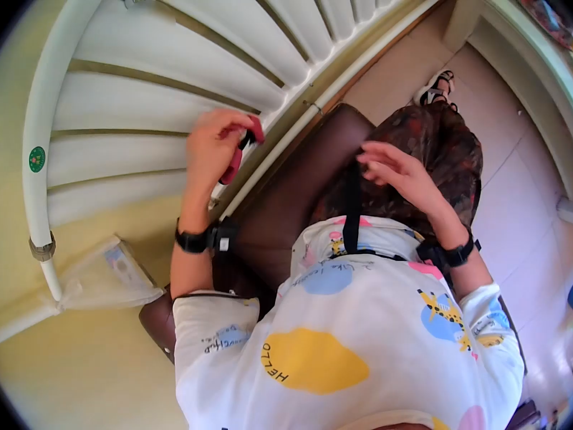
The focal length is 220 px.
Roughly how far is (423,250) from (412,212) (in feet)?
0.356

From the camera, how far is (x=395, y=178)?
0.909ft

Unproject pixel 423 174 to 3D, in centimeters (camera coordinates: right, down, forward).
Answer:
(18.9, -5.7, 26.1)

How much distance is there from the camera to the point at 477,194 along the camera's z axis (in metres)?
0.394

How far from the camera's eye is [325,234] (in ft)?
1.368

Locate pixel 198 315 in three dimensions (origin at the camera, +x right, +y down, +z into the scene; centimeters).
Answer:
(-12.1, 13.7, 26.3)

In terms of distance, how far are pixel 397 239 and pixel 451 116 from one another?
0.473 m

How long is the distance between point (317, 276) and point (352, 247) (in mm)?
121

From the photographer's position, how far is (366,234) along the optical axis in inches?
14.91

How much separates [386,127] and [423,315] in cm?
36.5

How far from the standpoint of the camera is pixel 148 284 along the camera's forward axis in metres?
0.467

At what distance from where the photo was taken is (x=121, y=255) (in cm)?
45.3

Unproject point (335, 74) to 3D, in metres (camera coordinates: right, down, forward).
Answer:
(0.159, -0.472, 0.619)

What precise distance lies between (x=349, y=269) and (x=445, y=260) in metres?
0.171

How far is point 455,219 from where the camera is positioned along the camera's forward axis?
25.3 centimetres

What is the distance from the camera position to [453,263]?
266 millimetres

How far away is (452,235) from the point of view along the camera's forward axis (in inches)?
9.96

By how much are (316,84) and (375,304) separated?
0.679m
